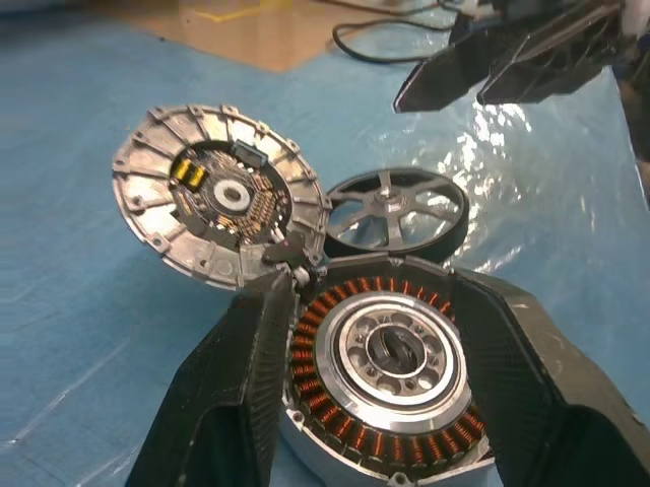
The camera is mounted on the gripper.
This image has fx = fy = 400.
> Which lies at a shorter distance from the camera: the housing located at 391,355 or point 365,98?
The housing located at 391,355 is nearer the lens.
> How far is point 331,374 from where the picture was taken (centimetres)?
13.7 centimeters from the camera.
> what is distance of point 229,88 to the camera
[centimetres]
38.6 centimeters or so.
